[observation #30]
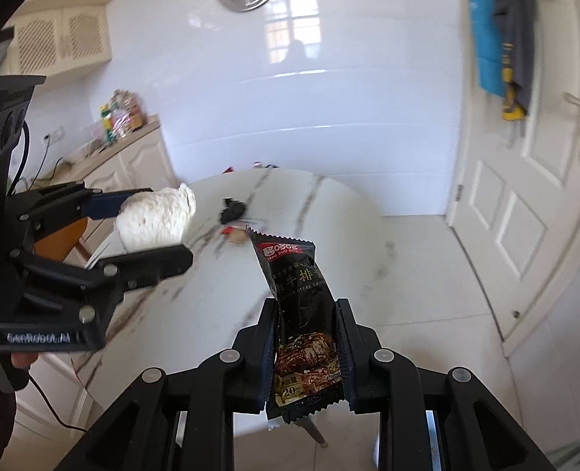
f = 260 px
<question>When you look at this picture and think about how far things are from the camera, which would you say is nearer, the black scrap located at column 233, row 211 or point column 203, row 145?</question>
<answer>the black scrap located at column 233, row 211</answer>
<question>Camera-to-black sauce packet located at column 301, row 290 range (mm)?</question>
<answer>119 millimeters</answer>
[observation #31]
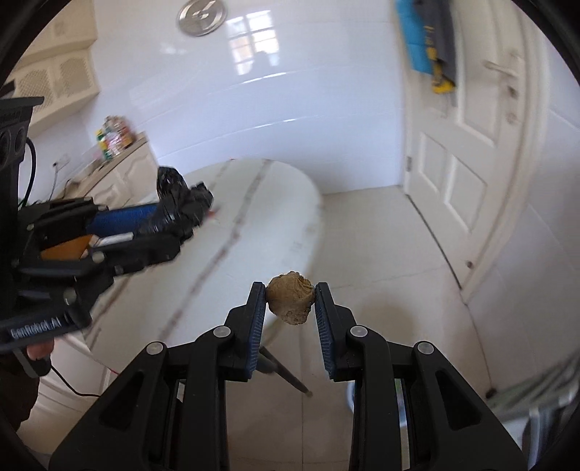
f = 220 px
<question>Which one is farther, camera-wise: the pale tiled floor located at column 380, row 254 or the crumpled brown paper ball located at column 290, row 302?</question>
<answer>the pale tiled floor</answer>
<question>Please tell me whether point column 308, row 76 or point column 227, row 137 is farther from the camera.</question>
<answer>point column 227, row 137</answer>
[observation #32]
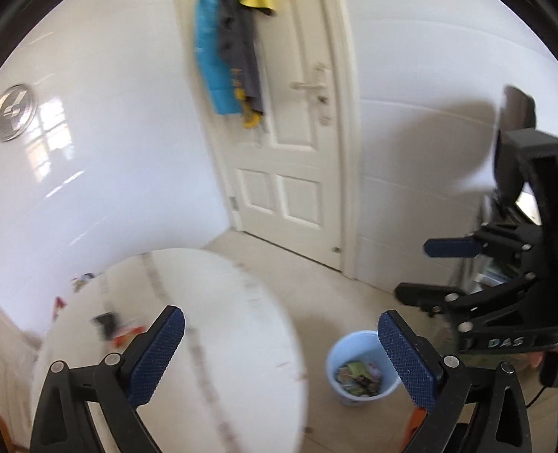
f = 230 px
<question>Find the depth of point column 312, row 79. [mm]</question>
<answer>736 millimeters</answer>
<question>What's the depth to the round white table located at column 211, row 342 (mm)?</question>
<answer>234 millimeters</answer>
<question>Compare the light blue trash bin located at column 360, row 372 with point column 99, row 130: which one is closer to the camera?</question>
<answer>the light blue trash bin located at column 360, row 372</answer>
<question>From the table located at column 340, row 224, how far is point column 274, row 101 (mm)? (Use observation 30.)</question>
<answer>1023 millimeters</answer>
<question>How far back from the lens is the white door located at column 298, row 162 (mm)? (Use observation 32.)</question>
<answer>1009 millimeters</answer>
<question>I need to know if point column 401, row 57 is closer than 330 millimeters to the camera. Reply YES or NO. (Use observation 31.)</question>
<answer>NO</answer>
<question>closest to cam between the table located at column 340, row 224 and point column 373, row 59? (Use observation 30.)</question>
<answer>the table located at column 340, row 224</answer>
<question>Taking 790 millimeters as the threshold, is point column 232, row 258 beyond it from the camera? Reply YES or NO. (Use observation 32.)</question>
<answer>YES</answer>
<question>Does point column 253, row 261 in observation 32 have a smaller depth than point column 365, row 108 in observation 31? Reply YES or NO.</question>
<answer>NO</answer>
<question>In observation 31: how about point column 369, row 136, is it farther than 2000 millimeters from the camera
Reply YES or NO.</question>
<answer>NO</answer>
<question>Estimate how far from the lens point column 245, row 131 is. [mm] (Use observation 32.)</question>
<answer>1127 millimeters</answer>
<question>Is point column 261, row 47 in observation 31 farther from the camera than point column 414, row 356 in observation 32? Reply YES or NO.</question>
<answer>YES</answer>
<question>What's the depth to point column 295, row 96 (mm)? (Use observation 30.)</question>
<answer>1133 millimeters</answer>
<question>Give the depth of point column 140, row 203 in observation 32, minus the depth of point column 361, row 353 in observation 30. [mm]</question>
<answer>1049 millimeters</answer>
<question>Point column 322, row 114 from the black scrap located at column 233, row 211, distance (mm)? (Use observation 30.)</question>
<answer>975 millimeters</answer>
